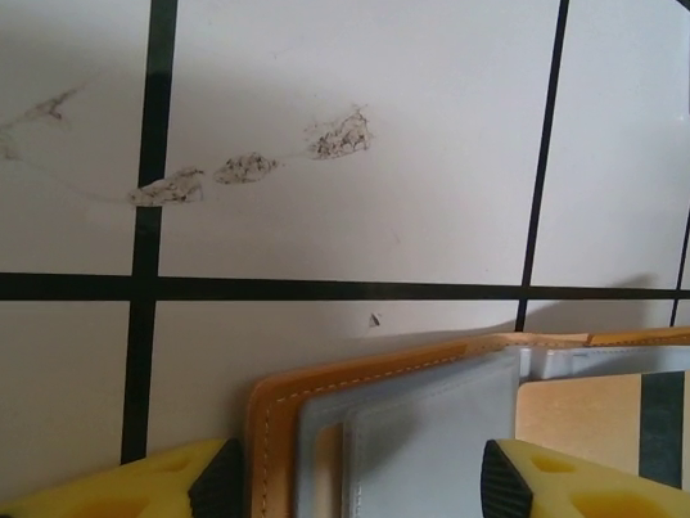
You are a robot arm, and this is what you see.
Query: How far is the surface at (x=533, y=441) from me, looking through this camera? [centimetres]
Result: 13 cm.
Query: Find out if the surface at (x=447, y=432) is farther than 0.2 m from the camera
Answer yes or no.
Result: No
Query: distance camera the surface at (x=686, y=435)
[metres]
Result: 0.15 m.
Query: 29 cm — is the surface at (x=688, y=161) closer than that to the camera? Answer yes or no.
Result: Yes
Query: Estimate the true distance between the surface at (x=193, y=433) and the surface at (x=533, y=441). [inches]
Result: It comes to 4 in.
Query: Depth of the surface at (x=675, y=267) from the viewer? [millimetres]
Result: Depth: 192 mm.
